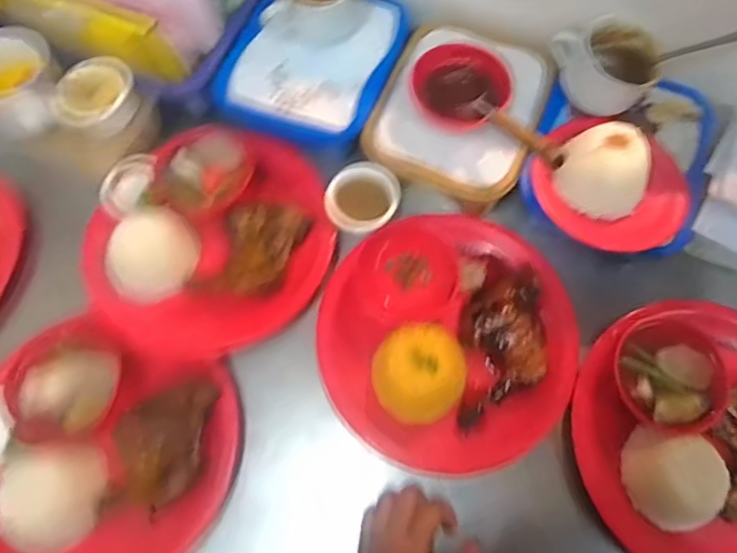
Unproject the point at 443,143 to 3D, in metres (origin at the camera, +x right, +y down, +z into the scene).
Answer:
(0.080, -0.141, 0.587)

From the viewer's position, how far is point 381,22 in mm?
611

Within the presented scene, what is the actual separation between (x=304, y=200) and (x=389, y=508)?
313 millimetres

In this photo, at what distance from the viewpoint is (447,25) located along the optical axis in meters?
0.611

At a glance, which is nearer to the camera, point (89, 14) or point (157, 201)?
point (89, 14)

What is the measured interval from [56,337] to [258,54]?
33.9cm

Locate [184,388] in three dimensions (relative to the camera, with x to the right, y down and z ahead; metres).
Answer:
(-0.166, 0.099, 0.547)

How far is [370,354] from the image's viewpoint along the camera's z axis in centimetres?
55.5

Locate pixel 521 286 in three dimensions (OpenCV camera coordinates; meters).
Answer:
(0.154, 0.009, 0.569)

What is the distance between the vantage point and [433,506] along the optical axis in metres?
0.520

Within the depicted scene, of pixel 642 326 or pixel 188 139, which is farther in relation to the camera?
pixel 188 139

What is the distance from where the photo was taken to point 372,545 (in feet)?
1.669

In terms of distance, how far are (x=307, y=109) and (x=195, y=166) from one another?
0.132m

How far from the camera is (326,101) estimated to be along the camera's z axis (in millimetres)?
576

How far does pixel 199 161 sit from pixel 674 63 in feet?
1.721

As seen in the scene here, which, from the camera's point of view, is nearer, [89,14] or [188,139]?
[89,14]

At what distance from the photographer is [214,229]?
0.592 m

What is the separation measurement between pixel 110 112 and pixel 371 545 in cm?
46.3

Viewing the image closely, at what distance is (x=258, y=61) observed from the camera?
1.958ft

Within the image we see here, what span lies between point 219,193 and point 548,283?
34.9 cm

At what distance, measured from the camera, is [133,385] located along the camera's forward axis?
56.9 cm
